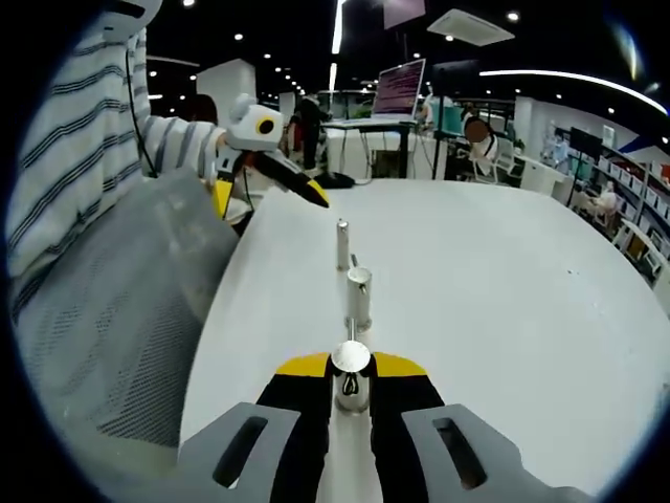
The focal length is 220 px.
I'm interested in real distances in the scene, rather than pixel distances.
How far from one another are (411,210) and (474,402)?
0.38 meters

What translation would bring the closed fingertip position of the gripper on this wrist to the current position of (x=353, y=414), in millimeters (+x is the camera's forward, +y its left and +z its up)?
(15, -2, -60)

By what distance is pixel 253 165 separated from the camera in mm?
291

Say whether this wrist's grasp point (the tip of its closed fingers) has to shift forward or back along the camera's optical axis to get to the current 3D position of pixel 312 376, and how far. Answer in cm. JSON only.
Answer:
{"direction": "back", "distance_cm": 4.0}

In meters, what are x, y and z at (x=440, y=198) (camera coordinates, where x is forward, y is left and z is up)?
(0.503, -0.235, 0.145)

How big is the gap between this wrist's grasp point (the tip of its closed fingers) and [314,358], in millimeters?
33

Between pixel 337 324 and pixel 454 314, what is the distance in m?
0.13

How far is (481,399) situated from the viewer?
13.6cm

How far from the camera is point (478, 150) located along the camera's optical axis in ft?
5.94

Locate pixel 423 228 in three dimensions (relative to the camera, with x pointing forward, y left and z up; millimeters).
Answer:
(376, -138, 50)

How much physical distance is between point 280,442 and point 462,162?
261.9cm

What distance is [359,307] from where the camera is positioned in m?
0.19

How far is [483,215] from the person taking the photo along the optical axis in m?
0.43

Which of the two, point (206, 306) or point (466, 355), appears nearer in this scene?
point (466, 355)

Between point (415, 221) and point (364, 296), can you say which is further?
point (415, 221)

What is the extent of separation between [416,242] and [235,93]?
4971 mm

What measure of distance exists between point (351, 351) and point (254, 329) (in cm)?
14.1

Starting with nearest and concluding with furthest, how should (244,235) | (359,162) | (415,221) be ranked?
1. (244,235)
2. (415,221)
3. (359,162)

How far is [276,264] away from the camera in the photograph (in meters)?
0.30

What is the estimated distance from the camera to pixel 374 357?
108 millimetres

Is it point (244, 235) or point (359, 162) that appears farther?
point (359, 162)

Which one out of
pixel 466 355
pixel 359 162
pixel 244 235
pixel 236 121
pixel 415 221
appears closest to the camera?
pixel 466 355

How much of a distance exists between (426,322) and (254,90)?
565.6 cm

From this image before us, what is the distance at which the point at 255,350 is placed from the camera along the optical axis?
187 millimetres

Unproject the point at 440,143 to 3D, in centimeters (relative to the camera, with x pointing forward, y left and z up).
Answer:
(180.2, -91.3, 109.9)

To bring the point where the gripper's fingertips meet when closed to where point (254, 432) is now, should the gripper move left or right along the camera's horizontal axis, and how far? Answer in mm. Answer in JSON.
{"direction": "left", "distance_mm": 31}

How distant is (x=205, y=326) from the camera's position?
0.20 metres
